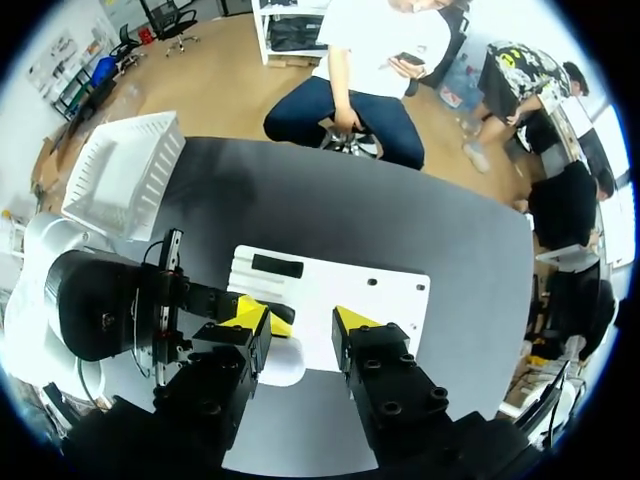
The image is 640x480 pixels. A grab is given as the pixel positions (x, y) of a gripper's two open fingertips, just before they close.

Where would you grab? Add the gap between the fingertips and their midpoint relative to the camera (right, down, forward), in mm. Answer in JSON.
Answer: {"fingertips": [[275, 282], [281, 252]], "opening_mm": 42, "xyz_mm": [-40, 46, 282]}

